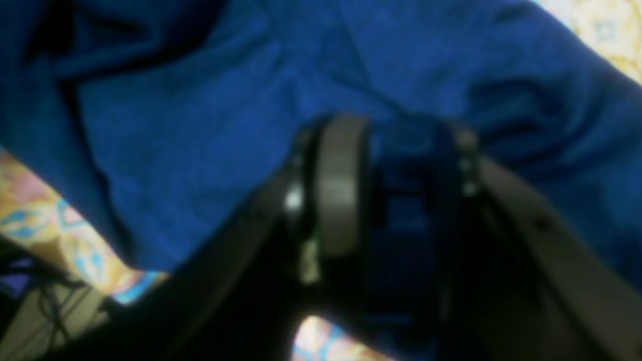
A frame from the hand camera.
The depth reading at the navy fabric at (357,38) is 17.9 centimetres.
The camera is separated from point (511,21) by 16.9 centimetres.
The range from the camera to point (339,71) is 18.0 centimetres.
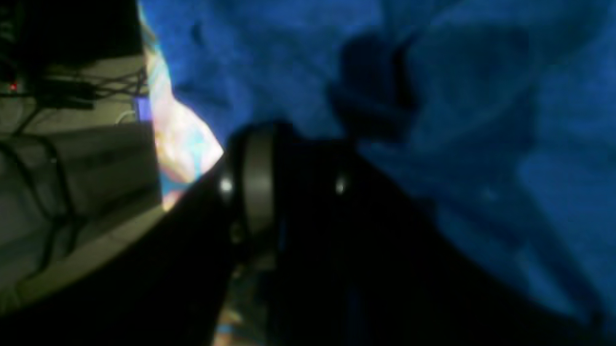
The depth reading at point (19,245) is 14.6 centimetres.
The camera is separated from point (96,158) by 18.6 centimetres.
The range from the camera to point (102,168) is 18.9 centimetres.
